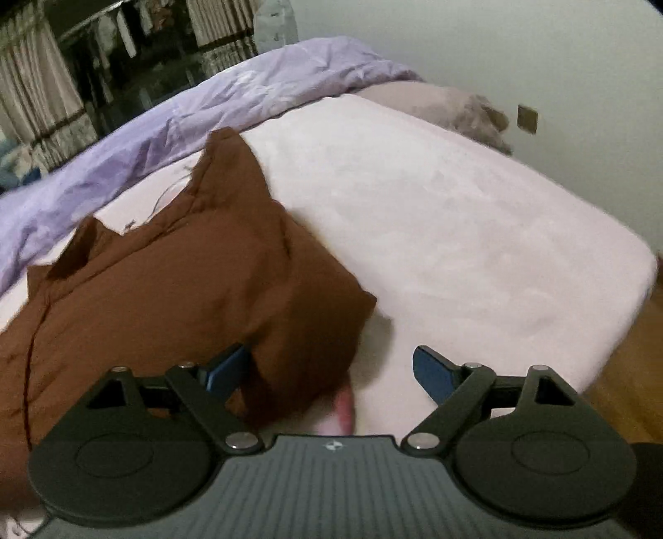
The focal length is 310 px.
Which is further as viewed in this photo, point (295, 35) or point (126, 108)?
point (126, 108)

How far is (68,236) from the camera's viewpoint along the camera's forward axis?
1.497 ft

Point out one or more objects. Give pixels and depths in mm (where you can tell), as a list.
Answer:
- garment (166, 290)
- duvet (207, 108)
- wooden floor (622, 373)
- bare sheet (435, 228): 231 mm

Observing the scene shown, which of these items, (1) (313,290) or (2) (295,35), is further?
(2) (295,35)

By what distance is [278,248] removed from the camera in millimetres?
180

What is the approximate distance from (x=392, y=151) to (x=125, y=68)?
3.416m

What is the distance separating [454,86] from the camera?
1031 mm

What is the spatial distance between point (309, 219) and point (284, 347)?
16.1cm

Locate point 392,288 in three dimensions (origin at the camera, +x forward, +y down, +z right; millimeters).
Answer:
(199, 7, 39)

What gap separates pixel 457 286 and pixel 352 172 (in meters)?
0.190

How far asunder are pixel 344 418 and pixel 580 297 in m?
0.167

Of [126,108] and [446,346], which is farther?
[126,108]

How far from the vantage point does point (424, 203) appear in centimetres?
25.9

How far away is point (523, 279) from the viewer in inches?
7.01

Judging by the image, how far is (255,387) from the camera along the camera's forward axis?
134 mm

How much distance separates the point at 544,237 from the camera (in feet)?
0.653

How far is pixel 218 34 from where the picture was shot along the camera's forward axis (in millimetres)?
1757

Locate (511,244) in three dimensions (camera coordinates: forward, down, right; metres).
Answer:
(0.202, -0.025, 0.133)
